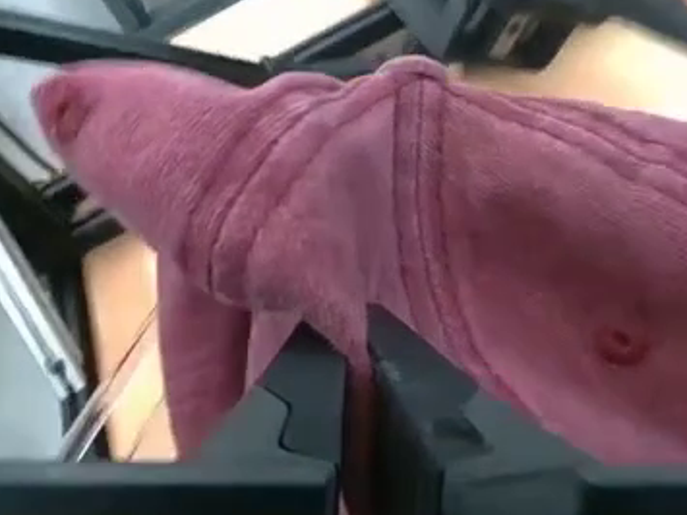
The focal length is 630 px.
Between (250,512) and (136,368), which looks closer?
(250,512)

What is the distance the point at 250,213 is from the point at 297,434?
0.160 ft

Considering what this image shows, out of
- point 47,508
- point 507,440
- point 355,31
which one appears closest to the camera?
point 47,508

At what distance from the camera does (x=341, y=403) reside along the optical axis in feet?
0.236

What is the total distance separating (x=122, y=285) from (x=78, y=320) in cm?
3.8

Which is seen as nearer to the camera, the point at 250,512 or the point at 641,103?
the point at 250,512

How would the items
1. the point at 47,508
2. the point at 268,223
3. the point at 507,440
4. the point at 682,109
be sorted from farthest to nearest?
the point at 682,109 > the point at 268,223 > the point at 507,440 > the point at 47,508

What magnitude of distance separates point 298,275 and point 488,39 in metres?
0.236

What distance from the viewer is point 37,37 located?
12.77 inches

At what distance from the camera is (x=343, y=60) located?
0.471 meters

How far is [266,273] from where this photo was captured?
3.96 inches

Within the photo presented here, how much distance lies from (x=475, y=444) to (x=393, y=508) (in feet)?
0.071

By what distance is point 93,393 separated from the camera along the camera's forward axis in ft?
1.295

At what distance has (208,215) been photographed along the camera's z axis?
0.104 meters

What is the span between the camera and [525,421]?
69mm

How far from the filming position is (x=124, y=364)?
0.401m

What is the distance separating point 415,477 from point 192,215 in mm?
57

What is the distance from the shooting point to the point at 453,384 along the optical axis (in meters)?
0.076

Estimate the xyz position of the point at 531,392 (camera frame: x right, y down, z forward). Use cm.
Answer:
(3.8, 2.7, 13.2)

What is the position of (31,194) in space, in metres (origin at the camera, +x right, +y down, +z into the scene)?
(-0.212, -0.043, 0.407)

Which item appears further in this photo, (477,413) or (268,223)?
(268,223)

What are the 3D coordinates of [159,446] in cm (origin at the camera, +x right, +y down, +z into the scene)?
(-10.9, 11.2, 36.6)

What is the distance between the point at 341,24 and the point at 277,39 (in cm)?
6.6
